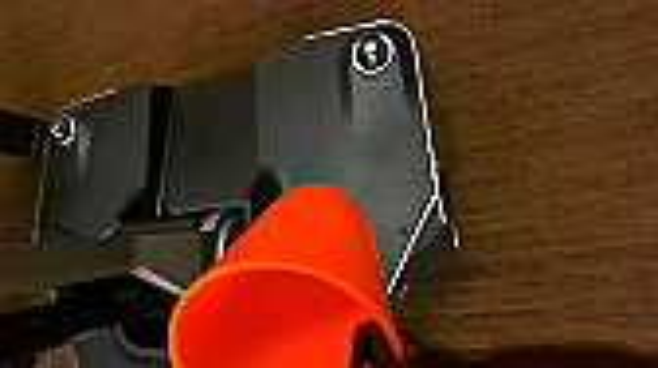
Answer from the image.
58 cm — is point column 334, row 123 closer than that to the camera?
yep

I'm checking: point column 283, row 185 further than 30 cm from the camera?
yep

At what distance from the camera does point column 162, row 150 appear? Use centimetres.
around 58 cm

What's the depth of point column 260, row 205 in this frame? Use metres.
around 0.45 m

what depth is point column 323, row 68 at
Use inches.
around 19 in

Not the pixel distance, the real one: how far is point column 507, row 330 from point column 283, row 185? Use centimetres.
around 52 cm

